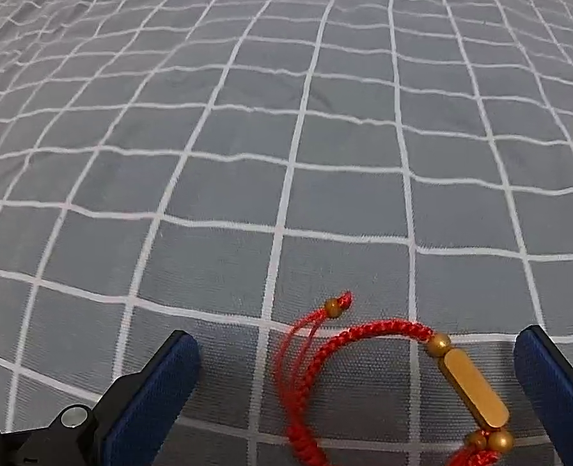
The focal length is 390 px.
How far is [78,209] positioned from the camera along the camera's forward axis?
15.9cm

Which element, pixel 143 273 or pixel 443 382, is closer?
pixel 443 382

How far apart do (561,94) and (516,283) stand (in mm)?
158

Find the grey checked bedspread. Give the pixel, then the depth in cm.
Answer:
(359, 95), 19.8 cm

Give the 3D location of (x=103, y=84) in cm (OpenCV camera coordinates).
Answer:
(-12.0, -9.2, 22.0)

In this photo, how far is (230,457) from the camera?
0.345 ft

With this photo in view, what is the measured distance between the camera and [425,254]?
13.8cm

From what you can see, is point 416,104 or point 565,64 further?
point 565,64

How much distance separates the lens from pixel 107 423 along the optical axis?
0.07 metres

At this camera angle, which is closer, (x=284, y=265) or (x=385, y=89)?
(x=284, y=265)

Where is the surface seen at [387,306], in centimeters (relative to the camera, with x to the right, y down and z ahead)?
(3.3, 2.5, 12.7)

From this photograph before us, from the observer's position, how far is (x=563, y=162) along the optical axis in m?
0.16

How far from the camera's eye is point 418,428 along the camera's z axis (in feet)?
0.34

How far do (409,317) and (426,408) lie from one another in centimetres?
3.1

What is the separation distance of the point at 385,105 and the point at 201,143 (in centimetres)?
9.5

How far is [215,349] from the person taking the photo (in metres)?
0.12

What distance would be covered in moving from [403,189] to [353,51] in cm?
11.9

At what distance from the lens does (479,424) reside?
97 millimetres
